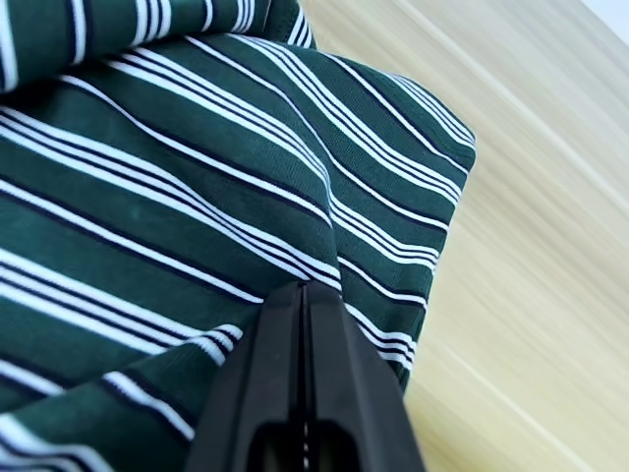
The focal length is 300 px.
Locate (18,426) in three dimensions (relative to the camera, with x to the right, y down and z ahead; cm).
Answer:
(-7.5, 4.4, 7.4)

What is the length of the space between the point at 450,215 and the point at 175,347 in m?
0.133

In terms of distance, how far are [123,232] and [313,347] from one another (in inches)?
3.02

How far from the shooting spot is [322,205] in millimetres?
106

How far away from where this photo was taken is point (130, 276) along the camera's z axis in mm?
97

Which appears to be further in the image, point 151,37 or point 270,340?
point 151,37

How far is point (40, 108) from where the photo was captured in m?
0.102

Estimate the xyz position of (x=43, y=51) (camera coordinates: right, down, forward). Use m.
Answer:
(-0.083, -0.063, 0.090)

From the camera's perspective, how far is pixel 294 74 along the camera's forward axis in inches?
4.90

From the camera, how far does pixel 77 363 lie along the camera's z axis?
0.285 ft

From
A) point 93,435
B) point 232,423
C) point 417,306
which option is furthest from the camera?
point 417,306

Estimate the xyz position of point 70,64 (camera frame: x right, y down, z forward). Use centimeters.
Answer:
(-8.2, -6.4, 10.0)

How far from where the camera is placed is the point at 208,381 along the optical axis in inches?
3.39

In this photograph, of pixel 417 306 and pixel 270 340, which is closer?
pixel 270 340

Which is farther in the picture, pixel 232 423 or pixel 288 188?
pixel 288 188

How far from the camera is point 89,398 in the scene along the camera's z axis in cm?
8.1

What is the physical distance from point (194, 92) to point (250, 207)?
0.044 m

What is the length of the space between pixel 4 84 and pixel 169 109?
0.160 feet

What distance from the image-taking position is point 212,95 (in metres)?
0.104

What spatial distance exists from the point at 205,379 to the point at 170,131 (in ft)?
0.267

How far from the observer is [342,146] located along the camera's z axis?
5.35 inches

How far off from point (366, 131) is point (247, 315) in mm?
101

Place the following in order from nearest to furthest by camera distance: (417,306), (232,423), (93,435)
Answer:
(232,423) → (93,435) → (417,306)
